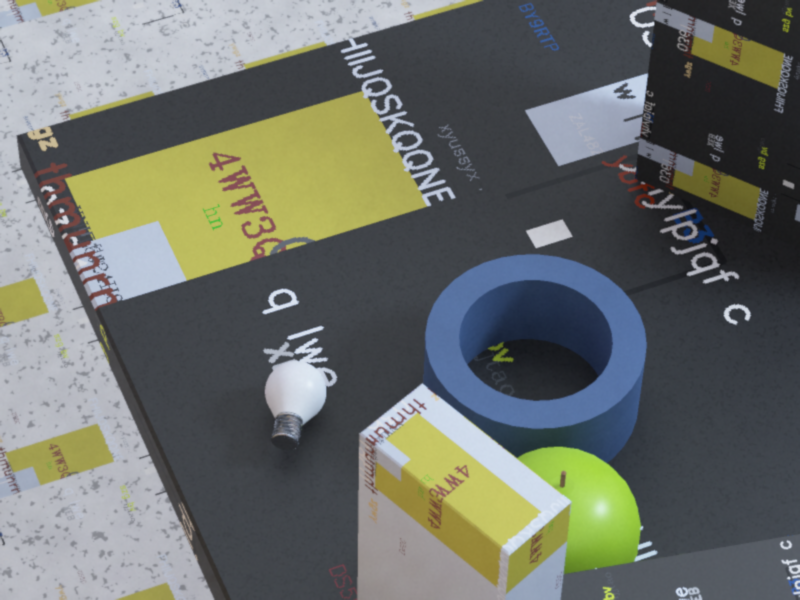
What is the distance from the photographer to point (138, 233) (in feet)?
4.924

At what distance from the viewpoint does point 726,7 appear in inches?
55.24

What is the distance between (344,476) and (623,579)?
18.3 centimetres

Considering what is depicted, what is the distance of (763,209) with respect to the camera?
1.494 m

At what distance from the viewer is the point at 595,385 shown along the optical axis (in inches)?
54.42

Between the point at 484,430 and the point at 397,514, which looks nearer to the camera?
the point at 397,514

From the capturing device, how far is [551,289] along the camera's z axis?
142.8 cm

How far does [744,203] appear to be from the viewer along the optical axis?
1.499 metres

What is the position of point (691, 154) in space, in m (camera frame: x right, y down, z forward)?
(0.153, -0.077, 1.493)

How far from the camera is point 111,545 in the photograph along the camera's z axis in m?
2.156

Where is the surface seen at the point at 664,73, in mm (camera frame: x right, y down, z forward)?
(136, -117, 1460)

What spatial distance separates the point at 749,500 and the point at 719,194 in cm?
18.7

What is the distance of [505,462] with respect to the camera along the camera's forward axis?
1.194 meters

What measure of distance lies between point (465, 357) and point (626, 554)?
16.6 centimetres

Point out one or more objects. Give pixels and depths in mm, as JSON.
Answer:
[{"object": "bulb", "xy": [293, 400], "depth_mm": 1402}]

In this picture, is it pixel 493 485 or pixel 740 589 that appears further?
pixel 740 589

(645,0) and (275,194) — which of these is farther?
(645,0)

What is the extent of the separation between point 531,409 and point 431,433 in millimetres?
177
